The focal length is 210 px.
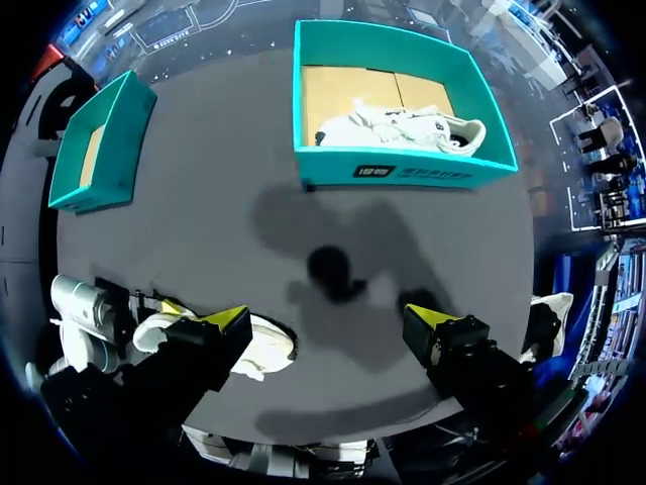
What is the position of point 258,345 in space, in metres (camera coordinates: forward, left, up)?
(0.281, 0.104, -0.169)

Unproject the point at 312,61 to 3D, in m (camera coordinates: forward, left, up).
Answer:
(0.356, 0.033, 0.376)

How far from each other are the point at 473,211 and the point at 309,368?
0.461 meters

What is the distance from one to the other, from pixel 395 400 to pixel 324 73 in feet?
2.404

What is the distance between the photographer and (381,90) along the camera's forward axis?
37.9cm

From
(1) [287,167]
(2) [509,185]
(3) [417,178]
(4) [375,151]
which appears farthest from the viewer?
(2) [509,185]

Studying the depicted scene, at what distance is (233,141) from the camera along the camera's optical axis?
1.181 feet

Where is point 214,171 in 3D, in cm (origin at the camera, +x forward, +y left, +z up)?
(35.5, 21.4, 11.8)

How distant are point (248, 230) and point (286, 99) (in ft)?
0.900

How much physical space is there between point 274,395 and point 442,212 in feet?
1.639

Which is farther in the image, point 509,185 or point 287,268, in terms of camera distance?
point 509,185

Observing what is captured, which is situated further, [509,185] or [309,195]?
[509,185]

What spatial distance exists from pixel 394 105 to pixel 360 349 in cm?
49.1

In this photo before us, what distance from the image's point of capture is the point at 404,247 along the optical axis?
14.45 inches

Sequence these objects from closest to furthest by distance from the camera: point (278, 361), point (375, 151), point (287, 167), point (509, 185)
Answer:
point (375, 151)
point (278, 361)
point (287, 167)
point (509, 185)

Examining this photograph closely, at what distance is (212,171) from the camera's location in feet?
1.162

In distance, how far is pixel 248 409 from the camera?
0.324 m

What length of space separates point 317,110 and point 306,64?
0.141 m

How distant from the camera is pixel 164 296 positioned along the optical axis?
33.2 centimetres

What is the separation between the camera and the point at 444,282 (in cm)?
36.8

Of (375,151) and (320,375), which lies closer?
(375,151)

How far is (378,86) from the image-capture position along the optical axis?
0.379 meters

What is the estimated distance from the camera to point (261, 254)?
1.152ft
